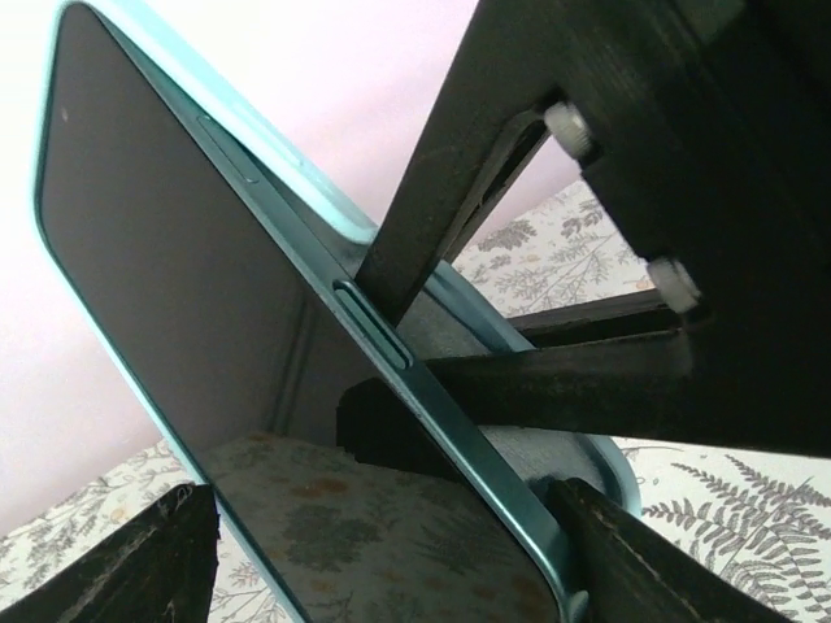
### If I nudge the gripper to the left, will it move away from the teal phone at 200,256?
No.

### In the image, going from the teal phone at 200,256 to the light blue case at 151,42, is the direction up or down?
Up.

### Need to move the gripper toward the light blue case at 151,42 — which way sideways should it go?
Left.

